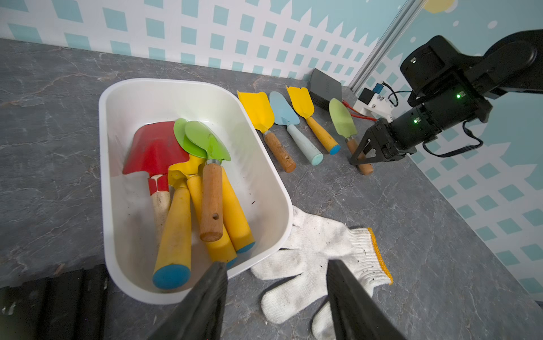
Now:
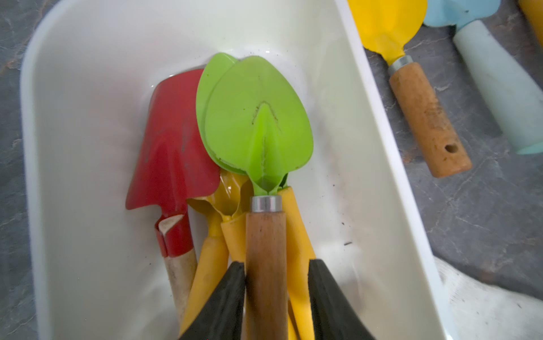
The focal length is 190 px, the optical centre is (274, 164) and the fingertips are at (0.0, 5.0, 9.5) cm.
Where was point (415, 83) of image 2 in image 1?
[272, 138]
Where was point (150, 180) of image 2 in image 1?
[144, 159]
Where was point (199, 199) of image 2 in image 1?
[174, 169]
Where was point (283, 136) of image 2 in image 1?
[219, 146]
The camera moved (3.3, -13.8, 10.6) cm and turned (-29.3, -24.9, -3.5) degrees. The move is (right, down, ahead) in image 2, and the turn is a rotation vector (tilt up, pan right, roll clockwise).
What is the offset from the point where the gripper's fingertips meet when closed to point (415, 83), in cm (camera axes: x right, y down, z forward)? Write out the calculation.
Match in image 1: (272, 138)
Lens distortion: small
Corrected for the turn = (272, 138) rotated by (29.3, 24.9, 3.5) degrees = (380, 11)
Shift in y = 11 − 83 = -72 px
Pixels from centre = 11 − 164 = -153 px
Depth = (focal length × move down − pixels from centre × move ahead) / shift = (190 × (-13.8) − (-153) × 10.6) / (-72) = (-2622 − (-1621.8)) / (-72) = -1000.2 / (-72) = 13.9 cm
Right of the camera ≈ 10.4 cm
Down from the camera ≈ -5.5 cm
Offset = (right, down, depth) − fingertips = (10.4, -5.5, 13.9) − (0.0, 5.0, 9.5) = (10.4, -10.5, 4.4) cm
Would the fingertips close on that exact spot? no
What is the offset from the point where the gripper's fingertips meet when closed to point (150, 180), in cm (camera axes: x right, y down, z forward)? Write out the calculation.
Match in image 1: (144, 159)
Lens distortion: small
Corrected for the turn = (144, 159) rotated by (29.3, 24.9, 3.5) degrees = (236, 55)
Shift in y = 55 − 180 = -125 px
Pixels from centre = 55 − 164 = -109 px
Depth = (focal length × move down − pixels from centre × move ahead) / shift = (190 × (-13.8) − (-109) × 10.6) / (-125) = (-2622 − (-1155.4)) / (-125) = -1466.6 / (-125) = 11.7 cm
Right of the camera = (x − centre x) × depth / focal length = (150 − 274) × 11.7 / 190 = -7.6 cm
Down from the camera = (y − centre y) × depth / focal length = (180 − 164) × 11.7 / 190 = 1.0 cm
Offset = (right, down, depth) − fingertips = (-7.6, 1.0, 11.7) − (0.0, 5.0, 9.5) = (-7.6, -4.0, 2.2) cm
Would the fingertips close on that exact spot? no
